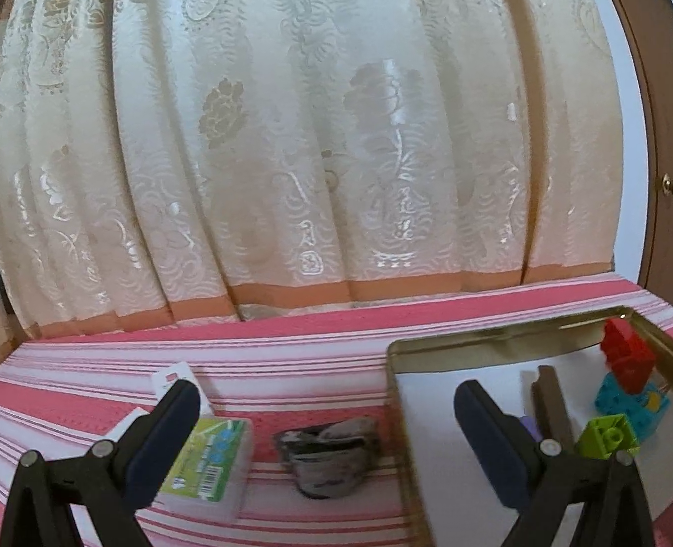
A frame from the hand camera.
[INFO] long brown block pixel: (554, 404)
[INFO] red-and-white striped cloth position in the image: (285, 525)
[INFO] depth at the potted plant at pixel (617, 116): Not in this picture
